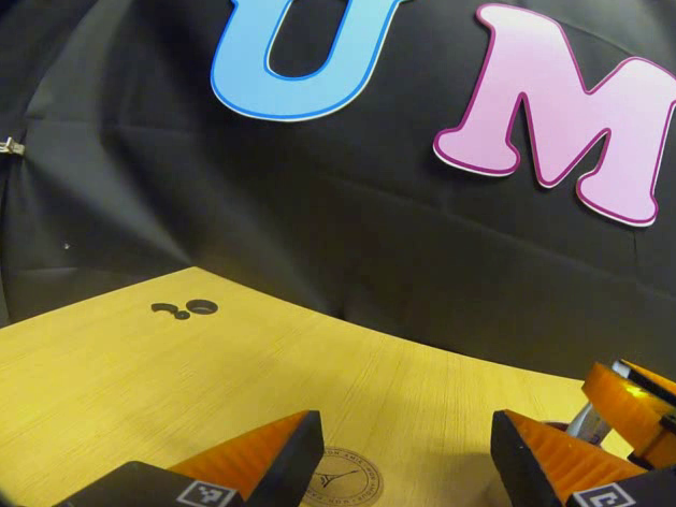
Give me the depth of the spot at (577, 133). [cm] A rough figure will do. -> Its depth is about 36 cm.
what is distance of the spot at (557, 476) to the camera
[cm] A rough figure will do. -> Depth: 7 cm.
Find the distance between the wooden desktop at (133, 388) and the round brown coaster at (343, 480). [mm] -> Just about 245 mm.
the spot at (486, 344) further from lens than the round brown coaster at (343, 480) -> yes
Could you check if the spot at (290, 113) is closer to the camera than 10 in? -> no
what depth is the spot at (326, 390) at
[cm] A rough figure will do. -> I'd estimate 40 cm.
